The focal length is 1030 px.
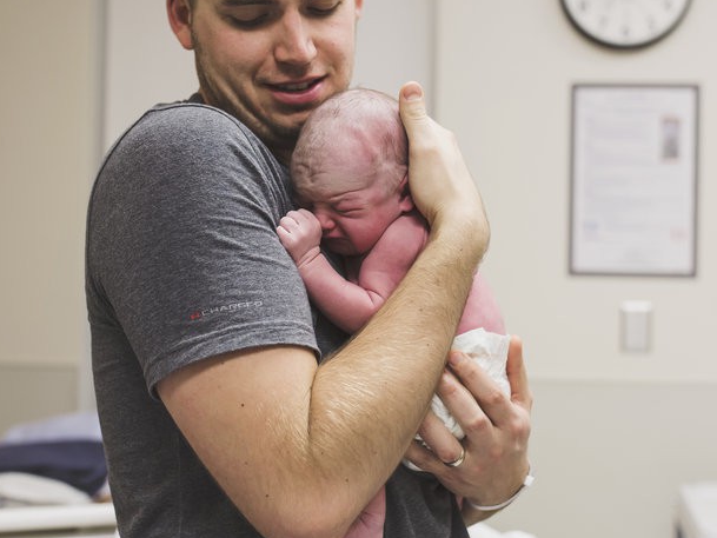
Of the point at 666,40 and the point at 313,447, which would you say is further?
the point at 666,40

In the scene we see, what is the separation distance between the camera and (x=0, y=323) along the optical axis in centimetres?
296

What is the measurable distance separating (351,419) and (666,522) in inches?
88.4

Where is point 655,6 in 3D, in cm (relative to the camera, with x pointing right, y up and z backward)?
(79, 70, -268)

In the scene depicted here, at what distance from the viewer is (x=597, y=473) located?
2772mm

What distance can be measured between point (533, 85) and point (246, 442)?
2.16 meters

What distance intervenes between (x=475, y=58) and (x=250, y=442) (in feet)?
7.08

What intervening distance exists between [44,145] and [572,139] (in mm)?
1477

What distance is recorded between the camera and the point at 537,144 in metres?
2.75

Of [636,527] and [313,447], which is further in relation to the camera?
[636,527]

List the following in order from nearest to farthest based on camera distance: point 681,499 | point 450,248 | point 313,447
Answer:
1. point 313,447
2. point 450,248
3. point 681,499

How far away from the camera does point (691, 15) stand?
2.70m

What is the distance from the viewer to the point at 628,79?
8.92 feet

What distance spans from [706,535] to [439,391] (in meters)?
1.50

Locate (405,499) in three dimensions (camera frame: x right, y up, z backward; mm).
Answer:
(42, -206, -932)

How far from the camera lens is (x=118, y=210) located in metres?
0.81

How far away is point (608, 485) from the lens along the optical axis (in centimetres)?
278

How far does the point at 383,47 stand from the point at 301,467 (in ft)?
7.44

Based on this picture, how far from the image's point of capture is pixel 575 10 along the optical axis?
270 cm

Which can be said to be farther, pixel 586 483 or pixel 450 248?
pixel 586 483

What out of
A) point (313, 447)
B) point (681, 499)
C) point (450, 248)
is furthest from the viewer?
point (681, 499)

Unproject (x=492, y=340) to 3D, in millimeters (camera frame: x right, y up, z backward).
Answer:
(128, -68, -980)

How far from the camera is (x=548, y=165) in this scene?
109 inches
